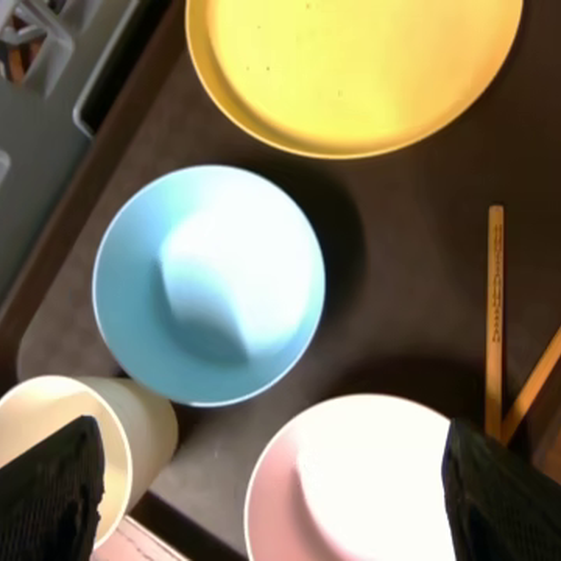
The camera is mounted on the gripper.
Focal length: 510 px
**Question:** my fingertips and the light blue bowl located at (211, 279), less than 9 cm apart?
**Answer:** nope

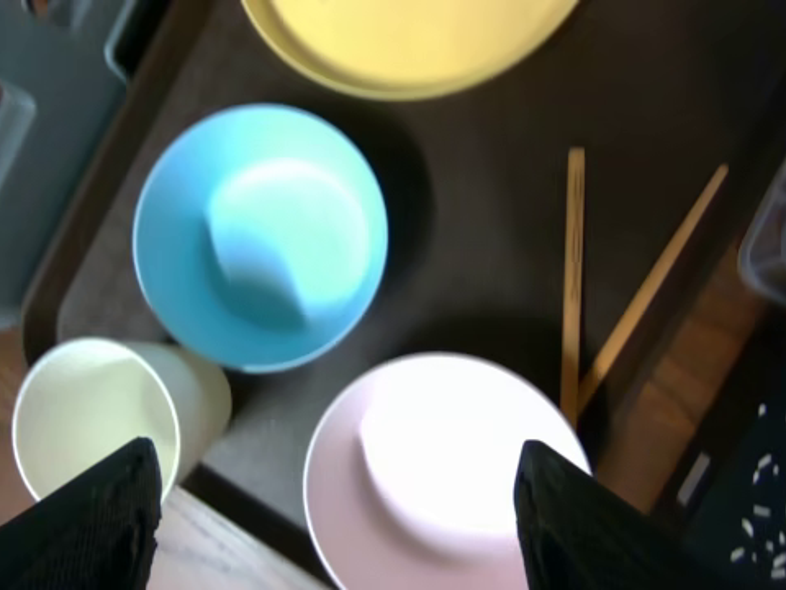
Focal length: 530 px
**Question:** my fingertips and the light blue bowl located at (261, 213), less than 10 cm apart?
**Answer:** nope

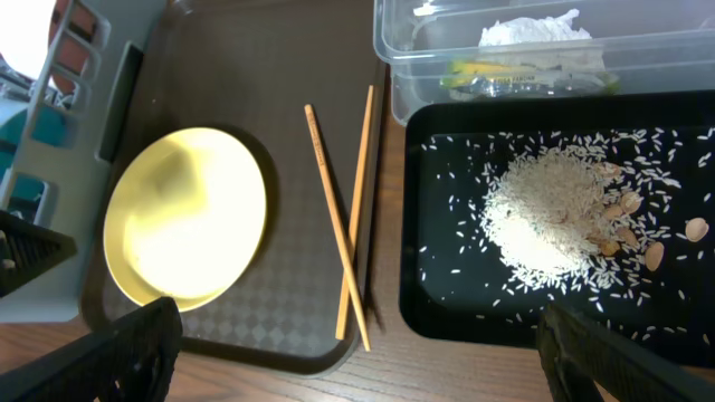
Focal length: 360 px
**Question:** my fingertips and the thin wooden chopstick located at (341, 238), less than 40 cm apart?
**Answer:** yep

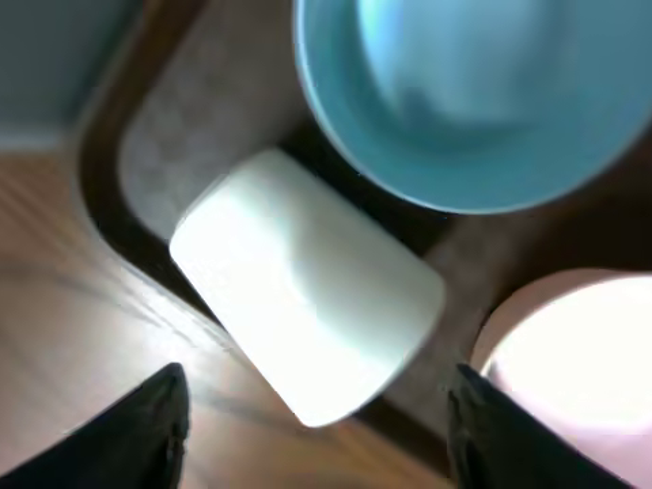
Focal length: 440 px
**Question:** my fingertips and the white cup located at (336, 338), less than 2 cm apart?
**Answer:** nope

